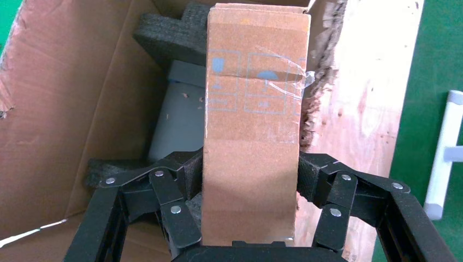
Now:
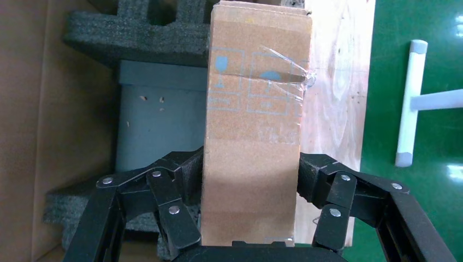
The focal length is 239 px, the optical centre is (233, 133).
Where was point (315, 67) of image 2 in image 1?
[346, 101]
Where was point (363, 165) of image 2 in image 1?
hidden
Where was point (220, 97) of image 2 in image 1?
moved
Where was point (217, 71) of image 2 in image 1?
moved
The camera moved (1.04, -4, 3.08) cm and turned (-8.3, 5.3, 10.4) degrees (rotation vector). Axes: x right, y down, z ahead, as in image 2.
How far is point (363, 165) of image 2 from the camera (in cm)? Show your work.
In image 1: hidden, so can't triangulate
Estimated depth ~ 38.1 cm
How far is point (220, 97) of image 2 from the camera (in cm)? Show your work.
In image 1: it moved, so can't triangulate
Estimated depth ~ 12.2 cm
